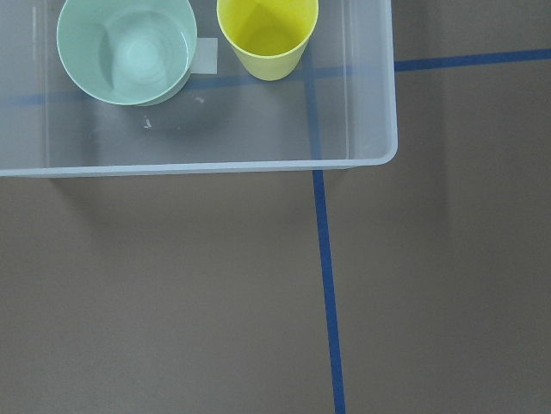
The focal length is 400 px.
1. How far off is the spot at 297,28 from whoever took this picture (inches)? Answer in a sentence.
From the lens, the spot at 297,28 is about 14.4in away.
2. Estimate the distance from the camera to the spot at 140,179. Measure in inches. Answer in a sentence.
The camera is separated from the spot at 140,179 by 15.0in.
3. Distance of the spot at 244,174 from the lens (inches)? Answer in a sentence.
The spot at 244,174 lies at roughly 15.0in from the camera.
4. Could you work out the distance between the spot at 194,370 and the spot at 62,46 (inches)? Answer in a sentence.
Taking depth into account, the spot at 194,370 and the spot at 62,46 are 12.3in apart.
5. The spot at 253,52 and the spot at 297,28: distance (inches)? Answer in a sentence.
The spot at 297,28 lies at a distance from the spot at 253,52 of about 1.8in.
